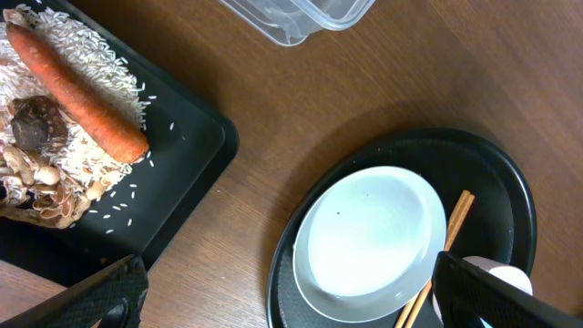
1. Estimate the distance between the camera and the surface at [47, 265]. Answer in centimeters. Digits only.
24.0
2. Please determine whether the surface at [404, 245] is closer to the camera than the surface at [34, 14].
No
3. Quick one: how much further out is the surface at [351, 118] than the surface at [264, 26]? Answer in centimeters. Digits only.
4.6
